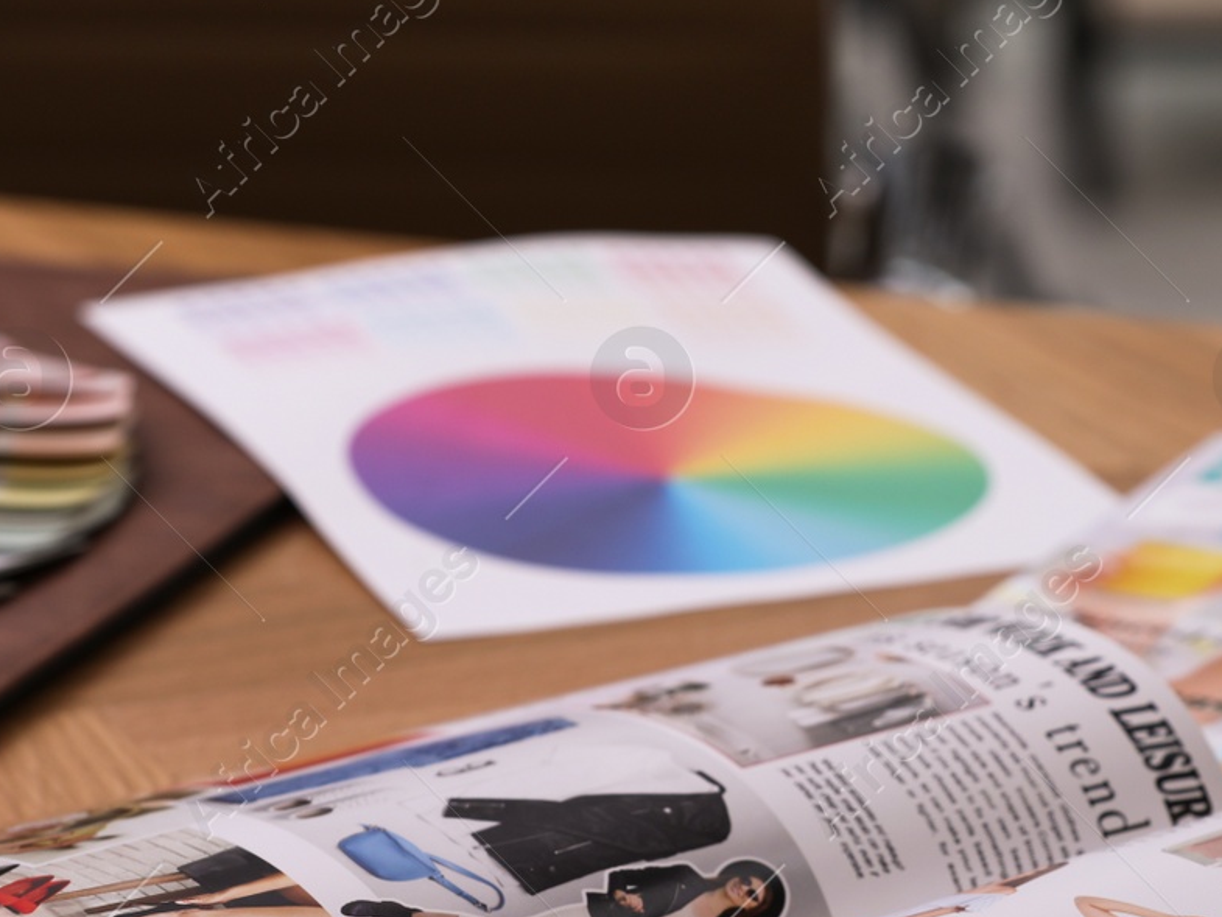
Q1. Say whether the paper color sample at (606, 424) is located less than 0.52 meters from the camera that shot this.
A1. no

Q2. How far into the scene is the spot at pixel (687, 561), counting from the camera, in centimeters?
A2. 85.5 centimeters

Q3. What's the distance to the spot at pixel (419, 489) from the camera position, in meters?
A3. 0.899 meters

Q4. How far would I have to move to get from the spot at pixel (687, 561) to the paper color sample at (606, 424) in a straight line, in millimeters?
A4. 94 millimeters

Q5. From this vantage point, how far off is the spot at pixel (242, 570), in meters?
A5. 0.858 meters

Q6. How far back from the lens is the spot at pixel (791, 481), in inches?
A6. 35.5 inches

